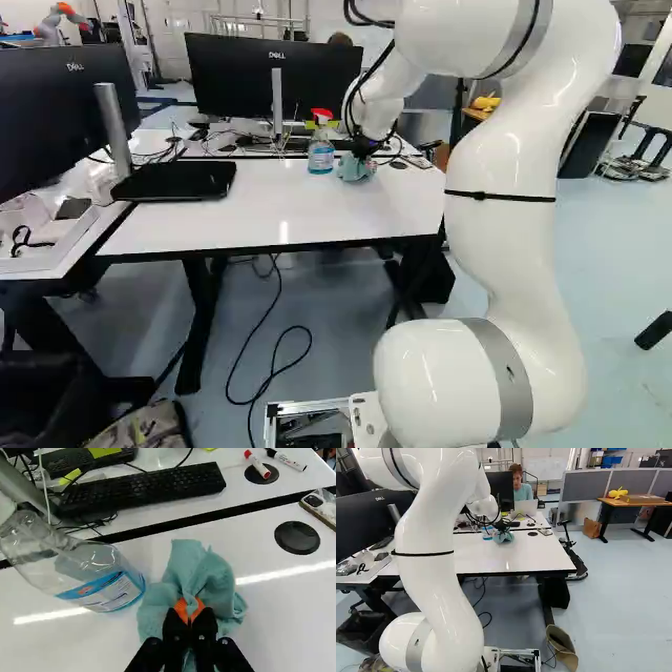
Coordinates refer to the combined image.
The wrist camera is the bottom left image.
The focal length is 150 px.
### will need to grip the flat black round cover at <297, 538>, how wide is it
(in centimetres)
About 9.3 cm, judging by the image.

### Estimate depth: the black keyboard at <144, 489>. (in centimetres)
That's 38.7 cm.

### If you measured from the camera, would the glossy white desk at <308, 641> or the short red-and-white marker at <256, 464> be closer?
Pretty sure it's the glossy white desk.

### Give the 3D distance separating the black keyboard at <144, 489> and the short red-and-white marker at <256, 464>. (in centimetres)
Roughly 30.9 cm.

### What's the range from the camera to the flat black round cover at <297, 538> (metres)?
Somewhere near 0.320 m.

